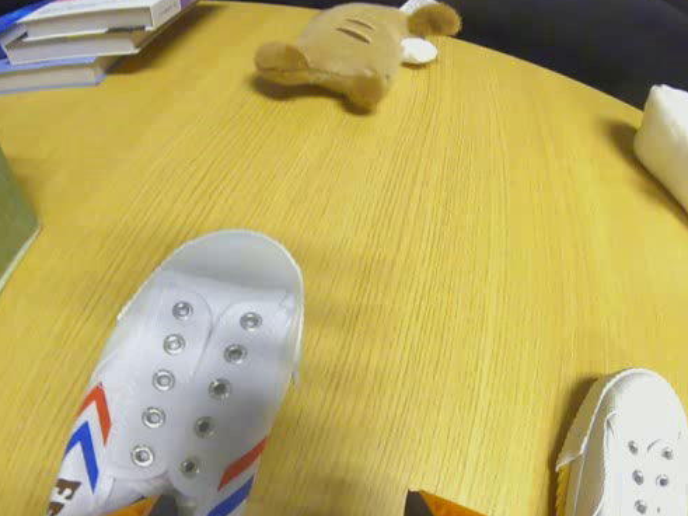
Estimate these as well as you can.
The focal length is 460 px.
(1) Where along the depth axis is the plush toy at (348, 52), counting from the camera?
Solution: 371 mm
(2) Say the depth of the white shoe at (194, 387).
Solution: 158 mm
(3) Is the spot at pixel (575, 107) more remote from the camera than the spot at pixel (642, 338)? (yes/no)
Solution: yes
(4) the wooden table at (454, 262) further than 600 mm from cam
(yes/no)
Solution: no
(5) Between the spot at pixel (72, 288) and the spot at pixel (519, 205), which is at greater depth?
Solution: the spot at pixel (519, 205)
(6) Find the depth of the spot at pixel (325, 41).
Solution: 372 mm
